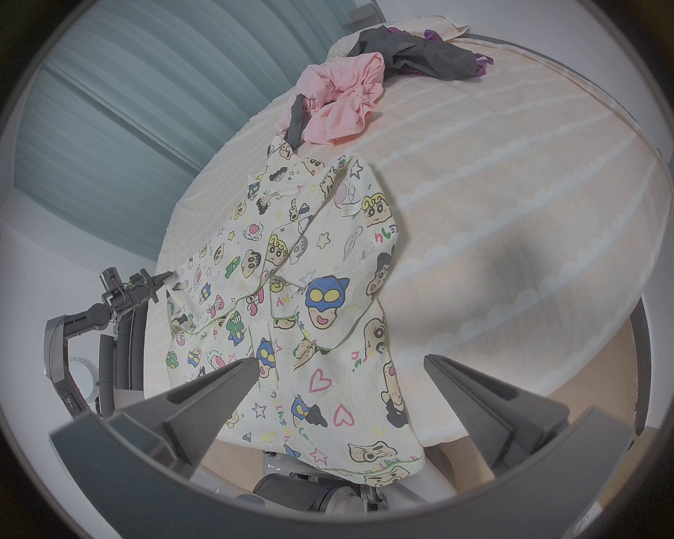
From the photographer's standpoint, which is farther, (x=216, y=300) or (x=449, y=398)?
(x=216, y=300)

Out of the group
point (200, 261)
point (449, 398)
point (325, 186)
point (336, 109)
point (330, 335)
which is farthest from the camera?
point (200, 261)

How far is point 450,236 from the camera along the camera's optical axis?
0.528ft

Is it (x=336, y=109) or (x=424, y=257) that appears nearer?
(x=424, y=257)

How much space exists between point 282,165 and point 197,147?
1.445 meters

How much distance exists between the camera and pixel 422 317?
0.501 ft

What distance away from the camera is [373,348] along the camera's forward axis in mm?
157

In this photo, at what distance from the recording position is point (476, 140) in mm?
172

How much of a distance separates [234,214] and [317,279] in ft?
1.085

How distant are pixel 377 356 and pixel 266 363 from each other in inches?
5.66

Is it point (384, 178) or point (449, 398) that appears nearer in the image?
point (449, 398)

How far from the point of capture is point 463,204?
16.3 cm

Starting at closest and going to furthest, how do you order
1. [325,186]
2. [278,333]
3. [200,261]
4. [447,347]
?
[447,347], [278,333], [325,186], [200,261]

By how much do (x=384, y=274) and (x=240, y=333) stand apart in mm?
230

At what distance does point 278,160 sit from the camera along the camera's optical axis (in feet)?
1.128

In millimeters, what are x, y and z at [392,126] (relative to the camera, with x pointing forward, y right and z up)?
(249, 94, 241)

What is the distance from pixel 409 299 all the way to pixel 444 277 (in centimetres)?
3.9

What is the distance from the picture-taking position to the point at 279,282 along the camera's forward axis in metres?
0.236

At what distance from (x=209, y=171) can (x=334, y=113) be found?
948 millimetres

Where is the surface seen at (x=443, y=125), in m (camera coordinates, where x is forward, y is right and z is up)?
(0.203, 0.162, 0.218)

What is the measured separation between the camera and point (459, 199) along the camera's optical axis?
0.545 ft

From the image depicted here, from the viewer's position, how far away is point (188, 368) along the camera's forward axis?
11.98 inches

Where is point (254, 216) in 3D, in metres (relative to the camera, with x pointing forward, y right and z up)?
(0.334, -0.163, 0.105)
